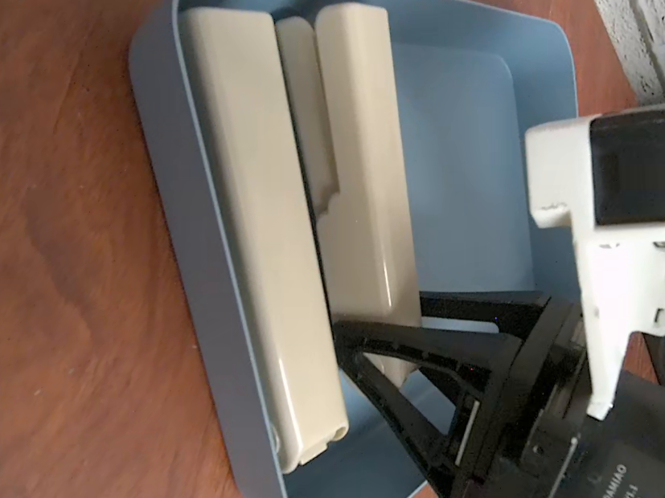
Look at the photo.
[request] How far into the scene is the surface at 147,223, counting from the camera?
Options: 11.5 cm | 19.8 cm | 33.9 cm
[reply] 19.8 cm
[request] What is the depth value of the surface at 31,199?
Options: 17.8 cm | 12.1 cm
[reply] 17.8 cm
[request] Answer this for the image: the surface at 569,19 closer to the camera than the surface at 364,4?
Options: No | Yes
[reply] No
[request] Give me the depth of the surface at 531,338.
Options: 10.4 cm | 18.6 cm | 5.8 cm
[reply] 18.6 cm
